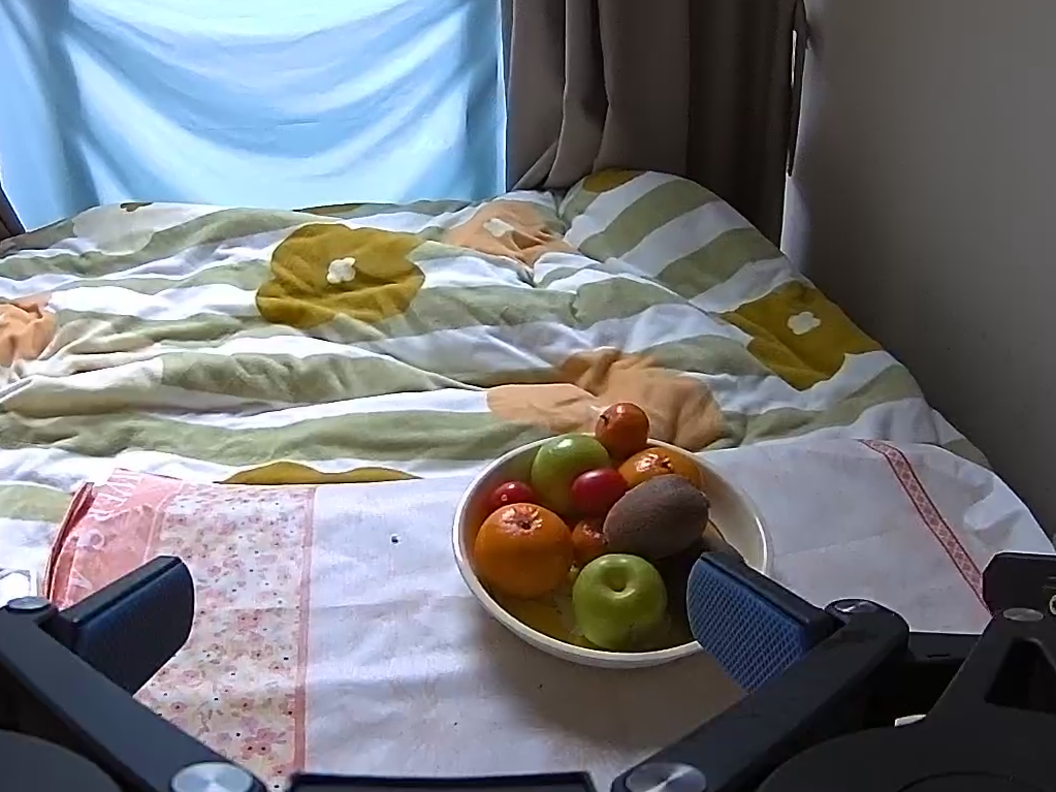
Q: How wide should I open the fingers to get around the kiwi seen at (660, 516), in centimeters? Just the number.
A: 4.4
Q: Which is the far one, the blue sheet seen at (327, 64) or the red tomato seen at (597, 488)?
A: blue sheet
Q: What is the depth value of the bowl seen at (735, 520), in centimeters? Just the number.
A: 47.7
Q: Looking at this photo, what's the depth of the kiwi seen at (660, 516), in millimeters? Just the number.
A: 415
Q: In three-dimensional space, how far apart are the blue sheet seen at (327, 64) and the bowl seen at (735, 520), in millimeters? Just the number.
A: 1370
